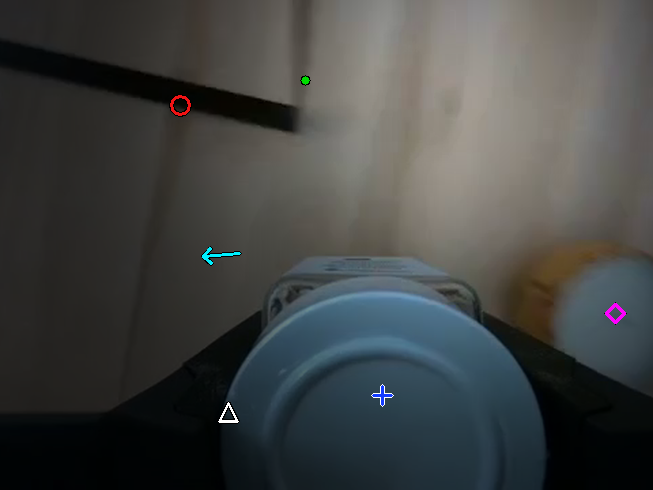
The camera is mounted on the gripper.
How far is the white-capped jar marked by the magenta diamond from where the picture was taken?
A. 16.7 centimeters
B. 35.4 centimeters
A

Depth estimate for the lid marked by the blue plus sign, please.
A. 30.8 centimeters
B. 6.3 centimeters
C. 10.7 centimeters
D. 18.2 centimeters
B

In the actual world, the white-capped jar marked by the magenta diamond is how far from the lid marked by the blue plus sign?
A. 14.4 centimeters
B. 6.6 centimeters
A

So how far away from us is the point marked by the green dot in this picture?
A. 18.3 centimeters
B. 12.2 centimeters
A

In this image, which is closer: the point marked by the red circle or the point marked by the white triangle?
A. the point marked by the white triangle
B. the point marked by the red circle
A

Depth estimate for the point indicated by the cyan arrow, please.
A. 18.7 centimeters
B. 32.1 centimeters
A

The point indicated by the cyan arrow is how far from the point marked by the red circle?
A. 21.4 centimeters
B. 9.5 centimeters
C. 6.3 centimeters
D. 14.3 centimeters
C

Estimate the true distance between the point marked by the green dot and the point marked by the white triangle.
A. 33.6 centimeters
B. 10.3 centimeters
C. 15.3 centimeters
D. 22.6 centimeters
C

